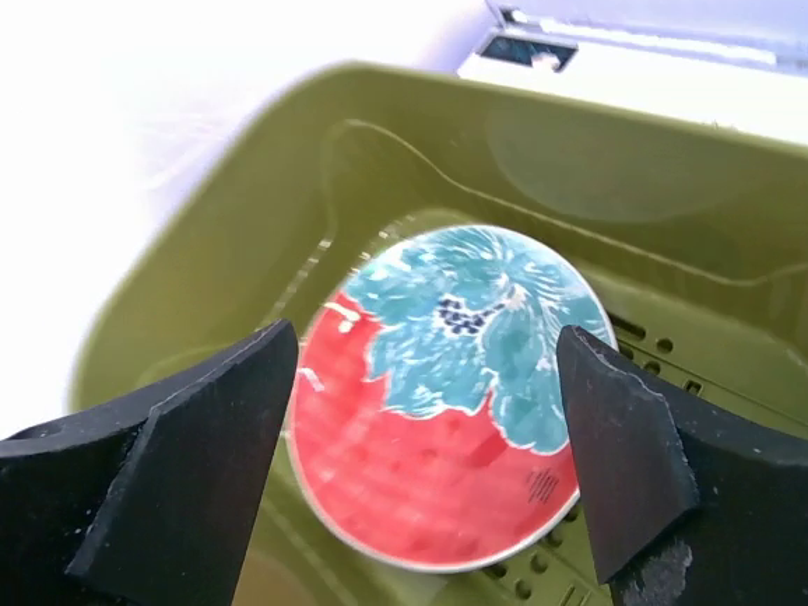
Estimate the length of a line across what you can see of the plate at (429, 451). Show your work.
Real span ~ 21.2 cm
Edges: (403, 565), (489, 228)
Span in the image = sqrt((489 - 403)**2 + (565 - 228)**2) = 348 px
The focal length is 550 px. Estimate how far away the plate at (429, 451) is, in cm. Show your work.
Distance = focal length * real span / span in the image = 550 * 21.2 / 348 = 33.5 cm
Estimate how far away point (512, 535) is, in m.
0.28
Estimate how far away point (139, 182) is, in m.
0.44
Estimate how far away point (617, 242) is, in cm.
31.7
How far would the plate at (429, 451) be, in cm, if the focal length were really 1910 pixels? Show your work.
Distance = focal length * real span / span in the image = 1910 * 21.2 / 348 = 116.4 cm
